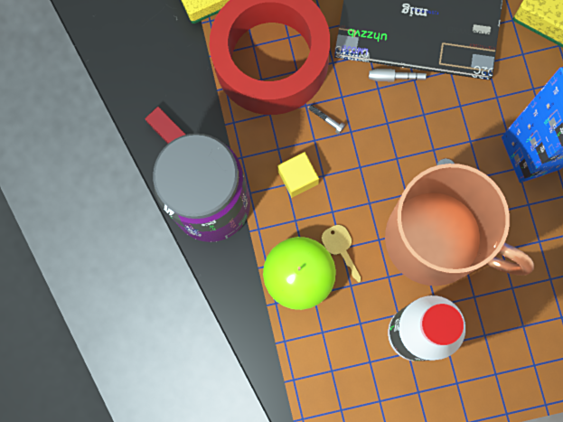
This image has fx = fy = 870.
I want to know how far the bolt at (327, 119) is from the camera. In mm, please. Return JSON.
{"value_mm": 814}
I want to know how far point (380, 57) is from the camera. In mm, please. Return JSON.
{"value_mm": 821}
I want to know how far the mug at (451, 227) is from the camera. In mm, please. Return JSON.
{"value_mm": 797}
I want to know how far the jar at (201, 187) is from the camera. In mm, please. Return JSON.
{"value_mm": 684}
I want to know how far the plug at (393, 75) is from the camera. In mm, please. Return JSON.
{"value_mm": 817}
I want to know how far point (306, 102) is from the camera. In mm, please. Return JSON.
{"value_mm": 825}
